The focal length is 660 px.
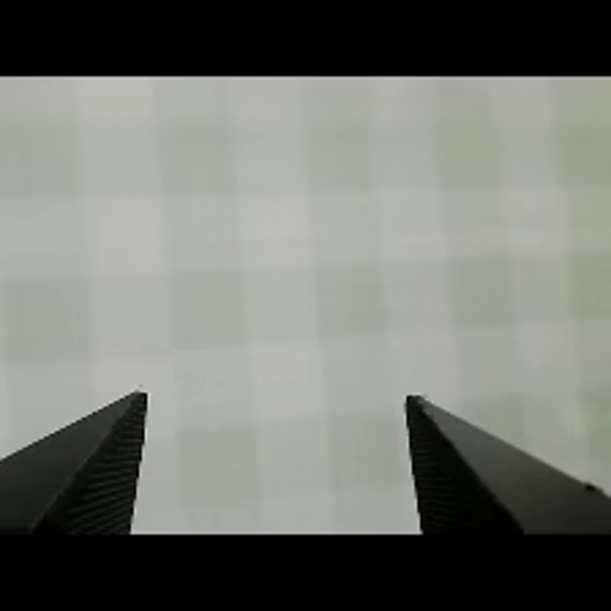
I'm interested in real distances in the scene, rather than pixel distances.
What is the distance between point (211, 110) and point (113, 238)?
8.4cm

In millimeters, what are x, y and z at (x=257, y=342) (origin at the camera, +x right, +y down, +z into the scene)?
(-14, 14, 338)

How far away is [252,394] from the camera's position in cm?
33.6

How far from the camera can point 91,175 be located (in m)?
0.324

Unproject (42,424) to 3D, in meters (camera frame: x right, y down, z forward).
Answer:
(-0.115, 0.051, 0.311)

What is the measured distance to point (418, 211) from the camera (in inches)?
14.35

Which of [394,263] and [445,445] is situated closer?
[445,445]

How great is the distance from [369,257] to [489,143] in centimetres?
10.2

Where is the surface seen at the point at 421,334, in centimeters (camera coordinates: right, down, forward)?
(7.5, 1.0, 36.0)

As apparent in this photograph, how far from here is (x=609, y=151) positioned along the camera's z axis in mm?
397

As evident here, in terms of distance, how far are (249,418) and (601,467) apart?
0.211 m

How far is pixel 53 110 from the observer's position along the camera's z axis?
321 mm

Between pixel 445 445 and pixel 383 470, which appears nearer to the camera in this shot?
pixel 445 445

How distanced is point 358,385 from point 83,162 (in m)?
0.181

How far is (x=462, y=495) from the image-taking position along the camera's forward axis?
93 mm

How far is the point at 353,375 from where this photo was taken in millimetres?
350

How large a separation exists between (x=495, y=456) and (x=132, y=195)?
0.270 meters

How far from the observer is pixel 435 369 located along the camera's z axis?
361 mm

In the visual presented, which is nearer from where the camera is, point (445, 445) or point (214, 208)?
point (445, 445)

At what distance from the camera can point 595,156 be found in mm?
394
